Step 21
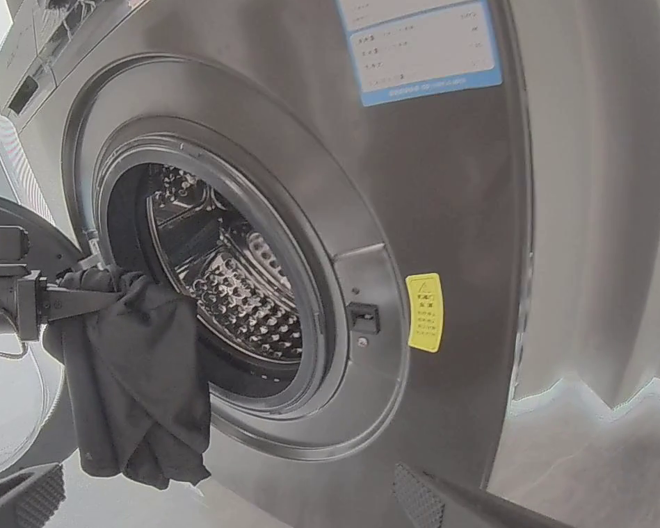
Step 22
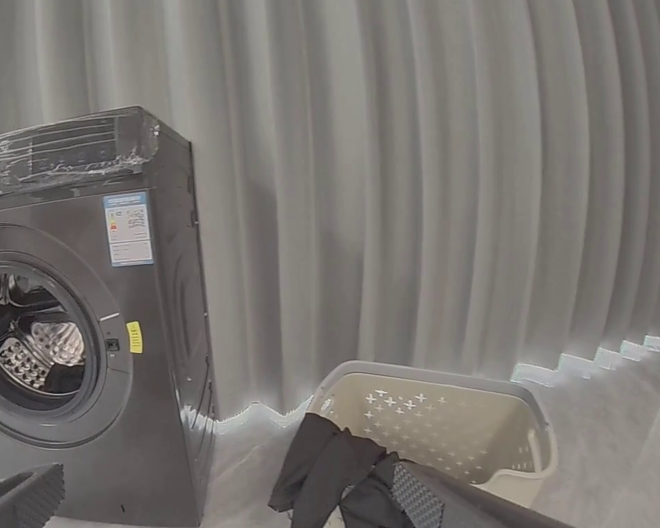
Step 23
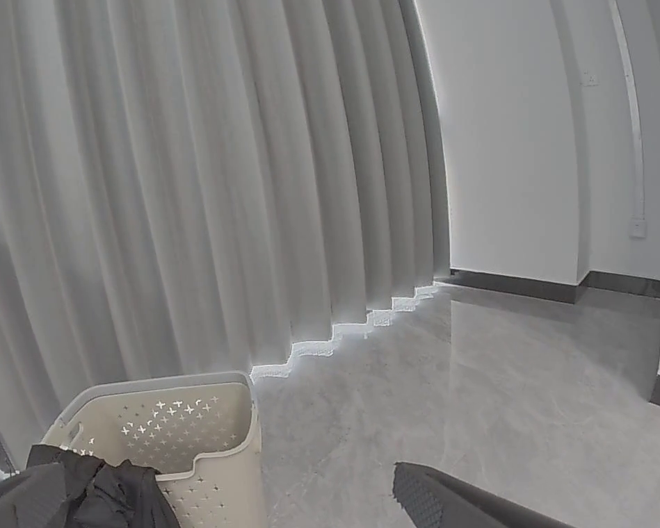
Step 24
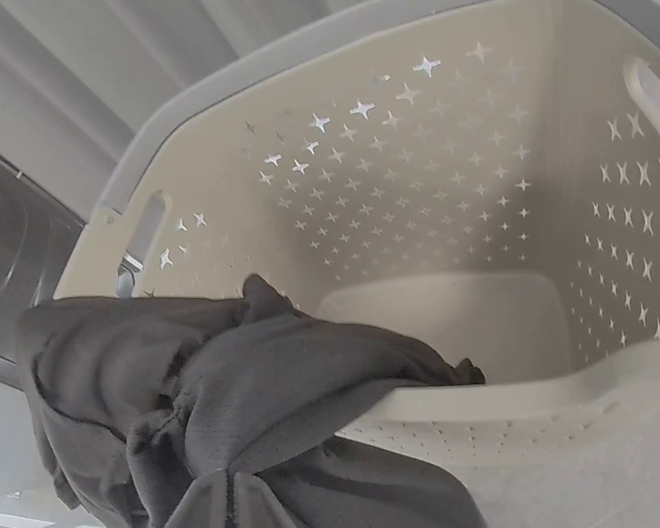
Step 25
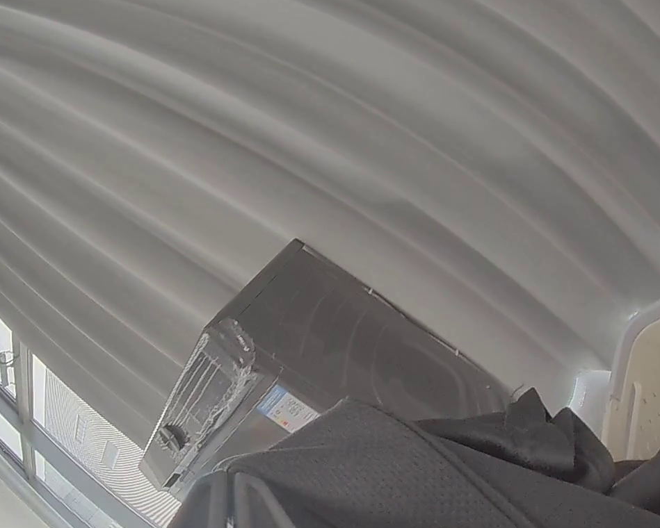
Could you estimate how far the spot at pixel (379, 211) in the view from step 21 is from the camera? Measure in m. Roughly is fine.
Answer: 0.21 metres or so.
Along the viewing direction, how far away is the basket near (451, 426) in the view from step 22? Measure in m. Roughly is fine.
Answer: Approximately 0.68 metres.
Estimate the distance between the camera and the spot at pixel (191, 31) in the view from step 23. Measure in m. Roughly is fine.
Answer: About 0.99 metres from the camera.
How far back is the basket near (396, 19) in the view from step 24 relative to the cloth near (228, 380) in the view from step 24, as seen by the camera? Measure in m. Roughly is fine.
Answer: by 0.12 metres
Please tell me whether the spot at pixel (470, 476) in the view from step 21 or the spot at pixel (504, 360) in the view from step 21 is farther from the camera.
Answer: The spot at pixel (470, 476) in the view from step 21, by depth.
